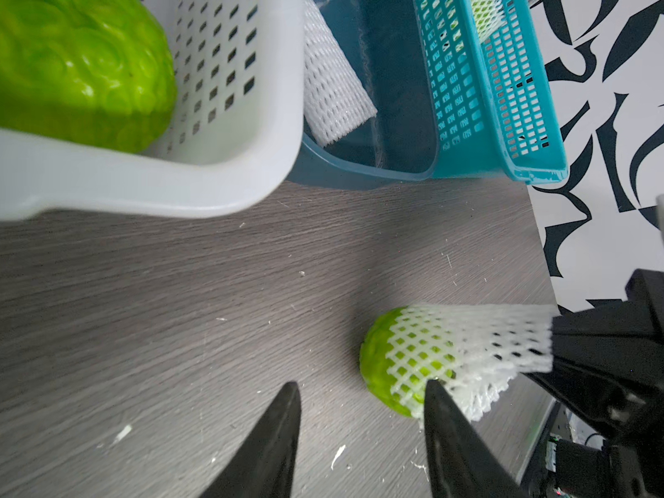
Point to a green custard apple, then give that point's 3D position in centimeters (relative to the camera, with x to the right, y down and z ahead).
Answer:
(376,365), at (3.2, 7.6, 19.5)

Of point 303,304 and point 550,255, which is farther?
point 550,255

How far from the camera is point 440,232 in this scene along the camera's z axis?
33.3 cm

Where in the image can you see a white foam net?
(460,341)

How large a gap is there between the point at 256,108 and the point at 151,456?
16.1 cm

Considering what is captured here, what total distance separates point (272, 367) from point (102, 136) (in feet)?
0.47

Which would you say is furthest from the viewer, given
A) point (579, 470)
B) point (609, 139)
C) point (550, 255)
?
point (550, 255)

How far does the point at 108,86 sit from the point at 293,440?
128 mm

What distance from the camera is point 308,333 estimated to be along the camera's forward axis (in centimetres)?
20.7

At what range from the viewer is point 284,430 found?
0.08 meters

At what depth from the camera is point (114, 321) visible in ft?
0.48

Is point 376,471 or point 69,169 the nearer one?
point 69,169

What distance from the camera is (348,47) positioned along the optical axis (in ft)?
0.90

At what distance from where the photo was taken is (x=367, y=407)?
22.9 centimetres

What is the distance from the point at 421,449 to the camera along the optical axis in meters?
0.26

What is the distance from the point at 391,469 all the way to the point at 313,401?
0.328 ft

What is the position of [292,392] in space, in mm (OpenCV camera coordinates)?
(-12, 42, 89)

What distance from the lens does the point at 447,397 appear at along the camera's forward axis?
0.08 m

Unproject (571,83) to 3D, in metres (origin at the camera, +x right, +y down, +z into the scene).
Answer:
(0.499, -0.324, 0.526)

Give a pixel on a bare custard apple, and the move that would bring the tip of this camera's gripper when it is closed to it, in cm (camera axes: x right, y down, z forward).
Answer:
(58, 73), offset (-9.6, -10.0, -0.1)
